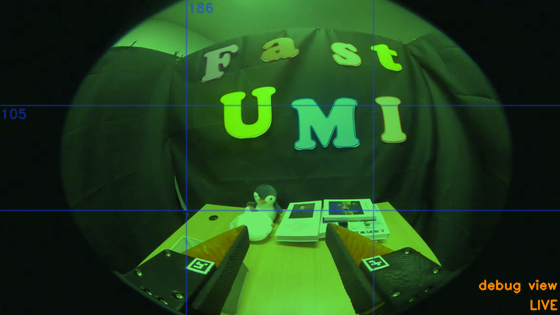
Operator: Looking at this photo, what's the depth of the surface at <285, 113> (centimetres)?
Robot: That's 83.1 cm.
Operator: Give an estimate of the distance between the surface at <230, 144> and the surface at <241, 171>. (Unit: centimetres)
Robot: ~19.9 cm
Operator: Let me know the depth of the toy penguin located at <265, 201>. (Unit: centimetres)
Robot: The depth is 67.0 cm.
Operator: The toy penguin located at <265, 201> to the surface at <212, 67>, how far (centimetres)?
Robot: About 105.9 cm apart.
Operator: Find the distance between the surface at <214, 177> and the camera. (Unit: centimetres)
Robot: Somewhere near 97.3 cm.
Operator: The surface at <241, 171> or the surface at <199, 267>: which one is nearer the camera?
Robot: The surface at <199, 267> is nearer.
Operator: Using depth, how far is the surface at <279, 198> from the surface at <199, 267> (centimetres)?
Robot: About 89.0 cm apart.
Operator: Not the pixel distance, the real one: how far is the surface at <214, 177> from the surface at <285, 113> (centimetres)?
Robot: ~64.8 cm
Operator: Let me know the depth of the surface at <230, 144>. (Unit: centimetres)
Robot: Close to 91.2 cm.
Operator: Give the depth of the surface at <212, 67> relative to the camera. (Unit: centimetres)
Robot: 84.2 cm from the camera.
